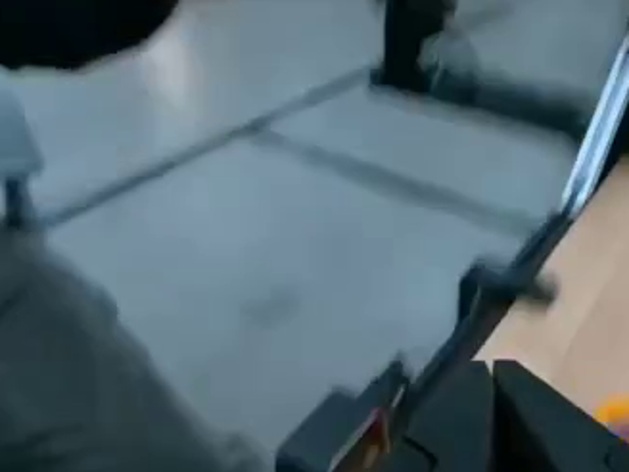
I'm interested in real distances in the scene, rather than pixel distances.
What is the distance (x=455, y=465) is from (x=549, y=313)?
345mm

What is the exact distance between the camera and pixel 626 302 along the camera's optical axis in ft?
1.244

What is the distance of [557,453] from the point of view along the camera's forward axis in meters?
0.064

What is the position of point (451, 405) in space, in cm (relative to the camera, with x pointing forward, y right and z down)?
(8.0, 1.8, 2.3)

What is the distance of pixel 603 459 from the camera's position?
2.40 inches

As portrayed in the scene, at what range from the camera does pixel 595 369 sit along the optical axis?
0.333 meters

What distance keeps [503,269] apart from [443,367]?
98 millimetres

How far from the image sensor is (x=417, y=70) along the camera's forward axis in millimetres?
685

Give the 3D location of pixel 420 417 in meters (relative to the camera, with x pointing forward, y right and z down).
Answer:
(0.077, 0.014, 0.023)

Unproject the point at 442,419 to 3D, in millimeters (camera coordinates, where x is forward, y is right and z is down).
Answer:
(76, 16, 23)

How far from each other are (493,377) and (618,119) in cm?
47.3

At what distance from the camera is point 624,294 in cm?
38.5

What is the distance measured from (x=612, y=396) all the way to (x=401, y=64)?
1.549ft

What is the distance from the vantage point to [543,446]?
66 millimetres

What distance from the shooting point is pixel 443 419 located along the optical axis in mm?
76

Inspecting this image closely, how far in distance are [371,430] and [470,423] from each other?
0.194 m

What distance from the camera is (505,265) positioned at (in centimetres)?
41.3
